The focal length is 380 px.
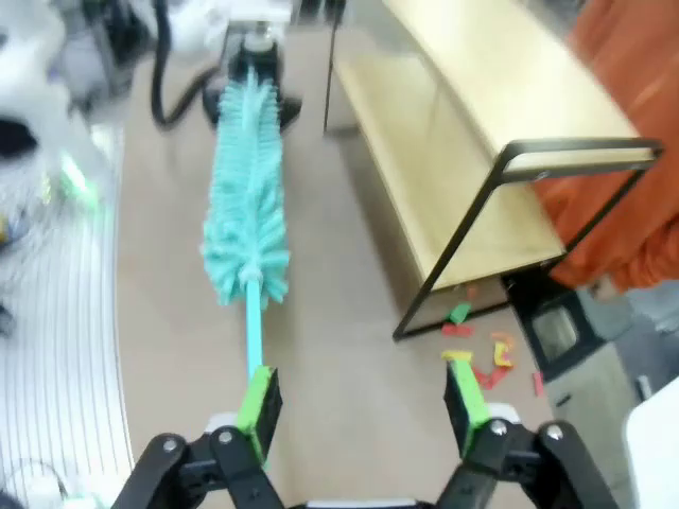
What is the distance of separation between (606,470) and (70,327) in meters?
1.828

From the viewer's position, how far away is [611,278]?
0.643 meters

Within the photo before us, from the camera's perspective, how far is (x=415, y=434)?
0.468 meters

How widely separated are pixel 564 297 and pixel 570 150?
3.623 feet

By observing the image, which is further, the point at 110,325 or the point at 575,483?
the point at 110,325

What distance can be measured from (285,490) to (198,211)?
0.446m

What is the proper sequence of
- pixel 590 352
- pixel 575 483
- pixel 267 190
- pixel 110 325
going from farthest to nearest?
pixel 590 352 → pixel 110 325 → pixel 267 190 → pixel 575 483

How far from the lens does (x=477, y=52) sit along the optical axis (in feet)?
0.951

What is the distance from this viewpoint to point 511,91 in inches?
10.52

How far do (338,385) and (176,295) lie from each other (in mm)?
271

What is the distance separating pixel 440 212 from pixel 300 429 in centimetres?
32.4

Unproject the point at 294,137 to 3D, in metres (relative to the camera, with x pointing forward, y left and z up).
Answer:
(0.687, 0.082, 0.238)

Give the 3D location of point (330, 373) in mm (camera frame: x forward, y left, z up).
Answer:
(501, 10, -148)

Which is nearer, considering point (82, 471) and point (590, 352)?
point (82, 471)

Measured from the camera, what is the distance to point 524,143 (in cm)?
21.1

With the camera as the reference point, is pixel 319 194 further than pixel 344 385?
Yes

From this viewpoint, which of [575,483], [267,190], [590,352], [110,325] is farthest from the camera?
[590,352]

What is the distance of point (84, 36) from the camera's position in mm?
1578

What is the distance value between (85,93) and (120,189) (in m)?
1.985

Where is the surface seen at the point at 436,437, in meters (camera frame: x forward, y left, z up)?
(0.466, -0.133, -0.233)

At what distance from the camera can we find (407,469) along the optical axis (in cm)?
44.5

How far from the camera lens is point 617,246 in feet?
1.898

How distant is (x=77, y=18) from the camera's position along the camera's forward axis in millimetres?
1472
